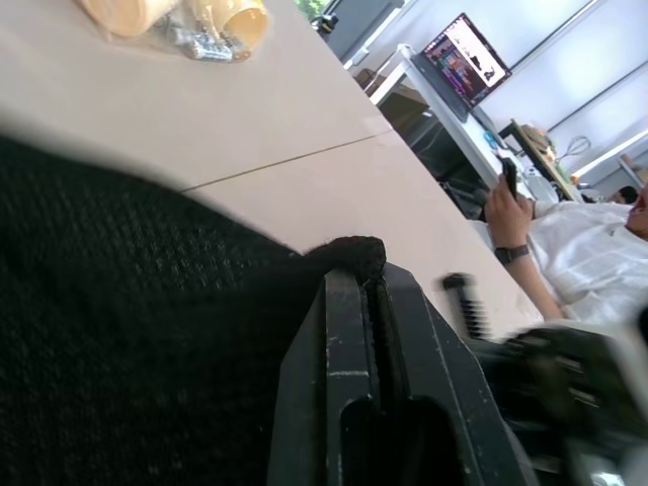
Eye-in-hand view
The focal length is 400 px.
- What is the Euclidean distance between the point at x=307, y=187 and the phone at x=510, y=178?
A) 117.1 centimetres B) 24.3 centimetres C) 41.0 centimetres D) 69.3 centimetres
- D) 69.3 centimetres
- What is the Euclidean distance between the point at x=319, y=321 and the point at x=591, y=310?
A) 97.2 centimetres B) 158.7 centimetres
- A) 97.2 centimetres
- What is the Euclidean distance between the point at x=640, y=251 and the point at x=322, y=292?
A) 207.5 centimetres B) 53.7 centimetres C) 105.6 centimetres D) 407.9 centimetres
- C) 105.6 centimetres
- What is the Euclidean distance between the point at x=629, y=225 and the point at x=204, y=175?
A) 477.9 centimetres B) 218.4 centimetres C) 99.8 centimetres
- C) 99.8 centimetres
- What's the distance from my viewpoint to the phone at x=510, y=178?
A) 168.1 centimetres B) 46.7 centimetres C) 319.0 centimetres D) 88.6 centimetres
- D) 88.6 centimetres
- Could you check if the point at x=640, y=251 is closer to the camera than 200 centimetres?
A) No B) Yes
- B) Yes
